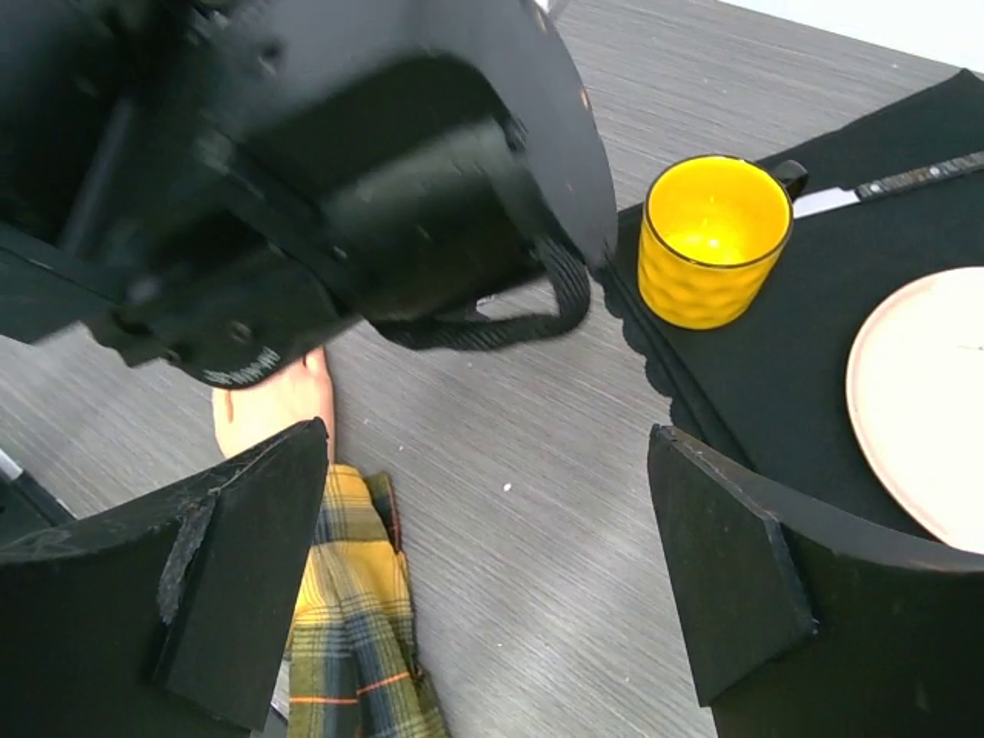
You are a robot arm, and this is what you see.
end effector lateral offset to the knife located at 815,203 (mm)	247 to the right
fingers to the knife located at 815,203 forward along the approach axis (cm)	30.9
